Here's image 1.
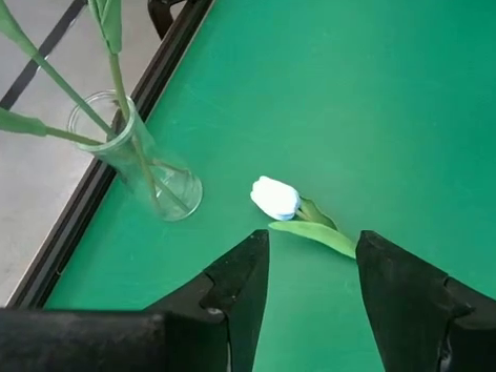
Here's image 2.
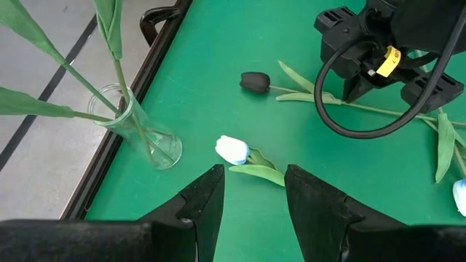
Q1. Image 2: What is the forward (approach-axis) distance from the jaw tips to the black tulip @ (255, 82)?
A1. about 28.4 cm

